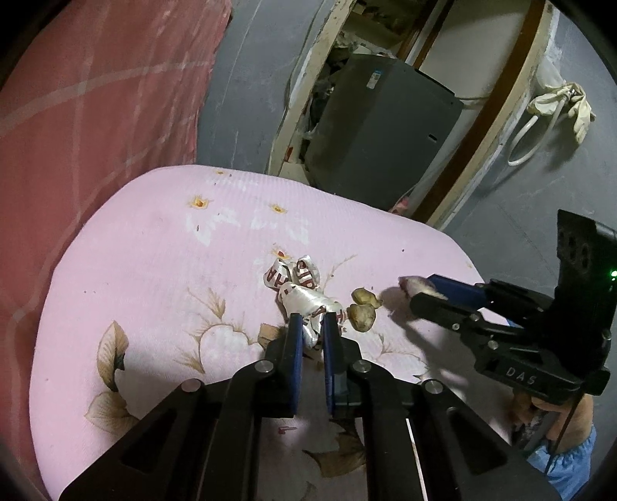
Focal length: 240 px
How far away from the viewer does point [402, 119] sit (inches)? Roughly 34.8 in from the viewpoint.
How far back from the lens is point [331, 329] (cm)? Close to 10.3 cm.
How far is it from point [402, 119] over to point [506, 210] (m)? Somewhere around 0.605 m.
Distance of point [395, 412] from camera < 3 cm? No
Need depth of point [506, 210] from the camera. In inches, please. Depth: 26.9 in.
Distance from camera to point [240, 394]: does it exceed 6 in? No
